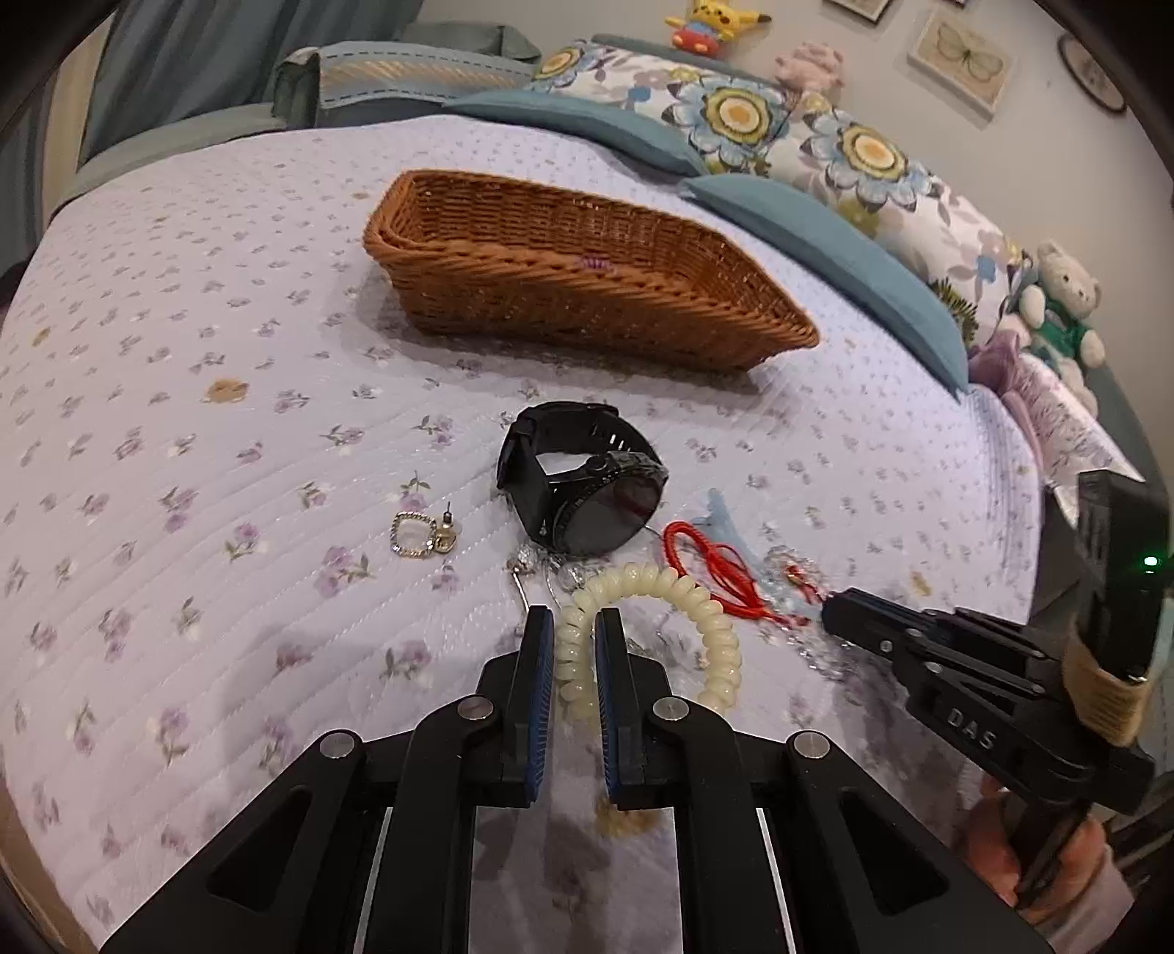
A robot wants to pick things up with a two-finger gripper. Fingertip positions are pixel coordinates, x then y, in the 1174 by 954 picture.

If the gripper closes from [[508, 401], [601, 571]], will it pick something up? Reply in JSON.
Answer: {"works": true}

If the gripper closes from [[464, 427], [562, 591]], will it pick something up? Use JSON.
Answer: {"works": false, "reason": "slips"}

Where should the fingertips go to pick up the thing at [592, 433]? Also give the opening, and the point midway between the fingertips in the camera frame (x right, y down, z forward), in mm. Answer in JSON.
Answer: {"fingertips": [[486, 426], [671, 520]], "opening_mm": 84, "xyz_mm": [1, -11, 181]}

